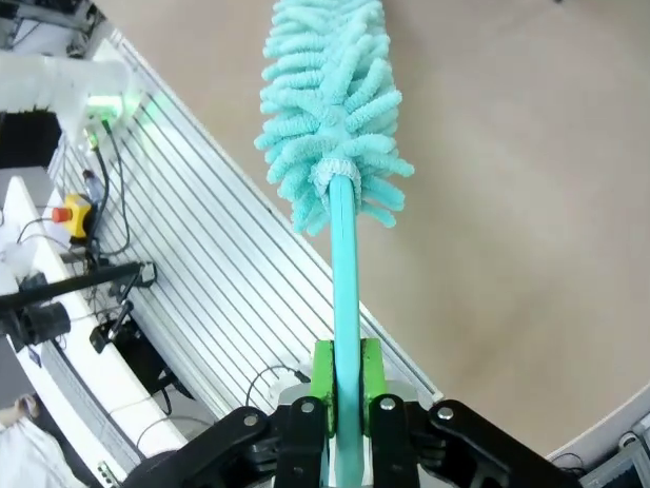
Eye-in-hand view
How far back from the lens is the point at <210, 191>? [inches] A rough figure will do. I'd estimate 25 in.
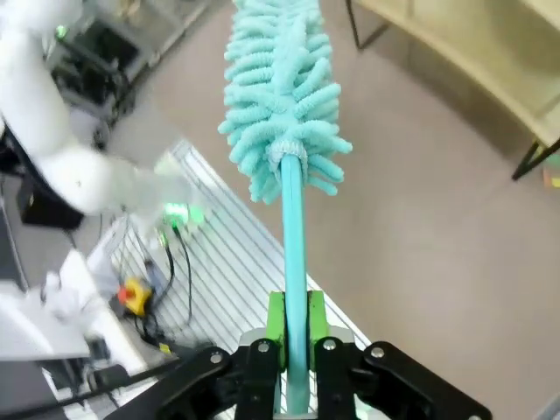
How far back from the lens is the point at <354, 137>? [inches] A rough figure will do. I'd estimate 22 in.
